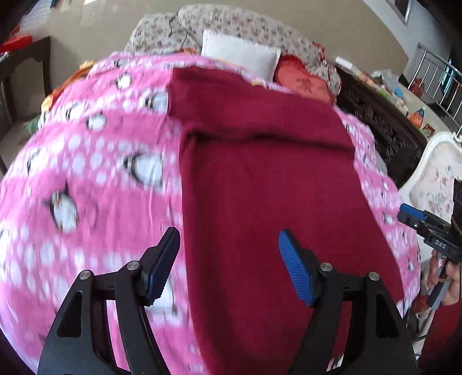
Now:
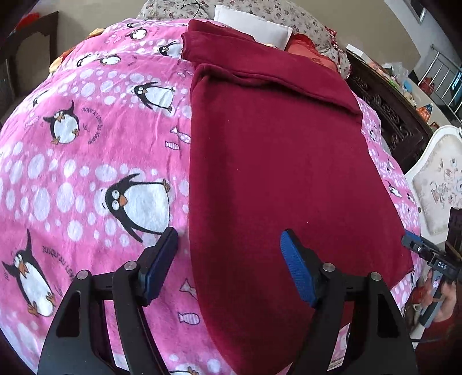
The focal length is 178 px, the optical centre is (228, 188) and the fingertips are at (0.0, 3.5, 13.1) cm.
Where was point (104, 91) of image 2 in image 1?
[95, 168]
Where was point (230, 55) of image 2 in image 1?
[216, 109]
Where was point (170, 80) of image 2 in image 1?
[158, 145]
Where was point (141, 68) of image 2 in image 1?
[128, 133]
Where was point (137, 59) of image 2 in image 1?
[123, 121]
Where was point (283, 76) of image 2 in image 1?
[272, 125]
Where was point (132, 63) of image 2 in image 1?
[118, 126]
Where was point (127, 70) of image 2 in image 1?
[114, 137]
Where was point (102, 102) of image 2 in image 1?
[95, 182]
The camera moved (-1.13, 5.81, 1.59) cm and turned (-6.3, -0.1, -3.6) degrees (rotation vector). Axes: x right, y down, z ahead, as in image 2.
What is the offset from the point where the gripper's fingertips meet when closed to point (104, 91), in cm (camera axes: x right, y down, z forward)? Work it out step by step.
Match in image 1: (95, 168)
Lens distortion: too large to triangulate
Depth: about 14.3 cm
Right of the camera: about -13.9 cm
Down from the camera: about -10.9 cm
Offset = (right, down, depth) - fingertips = (-13.9, -10.9, 14.3) - (0.0, 3.5, 13.1) = (-13.9, -14.4, 1.2) cm
Would closing now pinch that exact spot? no
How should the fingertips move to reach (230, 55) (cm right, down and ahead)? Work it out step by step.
Match in image 1: (216, 109)
Lens distortion: too large to triangulate
Depth: about 22.7 cm
Right of the camera: about 0.4 cm
Down from the camera: about -21.2 cm
Offset = (right, down, depth) - fingertips = (0.4, -21.2, 22.7) - (0.0, 3.5, 13.1) = (0.4, -24.7, 9.6) cm
Would closing now pinch that exact spot? no
